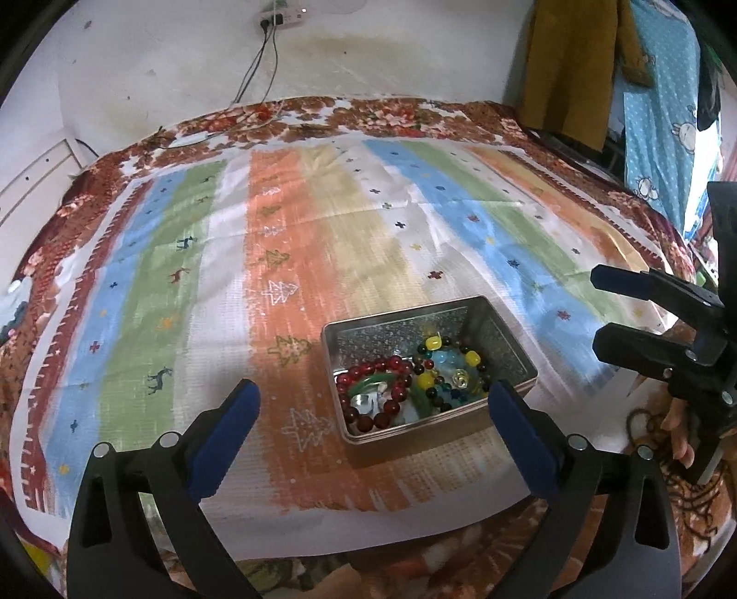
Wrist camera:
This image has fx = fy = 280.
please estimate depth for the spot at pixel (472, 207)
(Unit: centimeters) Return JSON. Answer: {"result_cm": 49.4}
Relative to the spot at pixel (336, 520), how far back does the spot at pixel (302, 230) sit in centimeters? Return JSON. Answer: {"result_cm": 26.9}
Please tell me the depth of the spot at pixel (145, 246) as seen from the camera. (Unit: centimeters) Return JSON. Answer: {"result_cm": 35.8}
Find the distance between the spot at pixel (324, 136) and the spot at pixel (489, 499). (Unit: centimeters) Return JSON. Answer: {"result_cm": 90.1}
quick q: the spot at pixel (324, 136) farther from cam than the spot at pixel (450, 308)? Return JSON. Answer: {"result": true}
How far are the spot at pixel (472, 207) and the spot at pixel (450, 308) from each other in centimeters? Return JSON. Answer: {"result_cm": 34.4}
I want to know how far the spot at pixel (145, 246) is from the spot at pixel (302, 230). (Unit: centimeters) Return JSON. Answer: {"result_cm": 28.5}
